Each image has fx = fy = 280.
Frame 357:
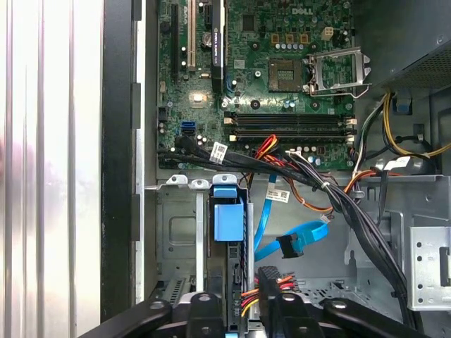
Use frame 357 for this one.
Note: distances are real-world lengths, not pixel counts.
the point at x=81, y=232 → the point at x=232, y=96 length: 10.2 inches
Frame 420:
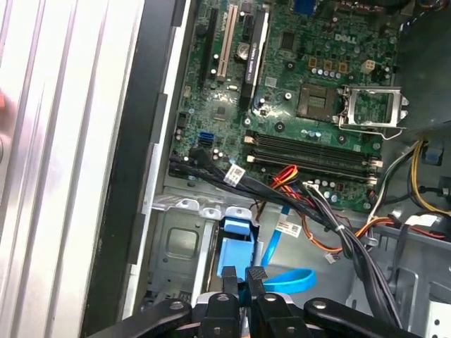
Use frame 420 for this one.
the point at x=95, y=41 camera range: 13.7 inches
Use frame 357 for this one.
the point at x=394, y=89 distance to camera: 13.0 inches
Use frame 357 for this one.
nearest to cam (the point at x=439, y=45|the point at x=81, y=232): the point at x=439, y=45
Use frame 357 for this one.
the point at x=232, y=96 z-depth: 13.7 inches
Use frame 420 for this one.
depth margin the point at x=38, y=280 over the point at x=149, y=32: 6.5 inches
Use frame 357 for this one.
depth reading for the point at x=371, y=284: 12.5 inches
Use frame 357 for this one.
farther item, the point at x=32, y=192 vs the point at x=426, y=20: the point at x=32, y=192
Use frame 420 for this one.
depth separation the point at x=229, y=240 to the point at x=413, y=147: 5.4 inches
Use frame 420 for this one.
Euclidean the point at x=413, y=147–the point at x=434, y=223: 4.5 inches
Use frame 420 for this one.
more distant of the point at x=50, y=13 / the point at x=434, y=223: the point at x=50, y=13
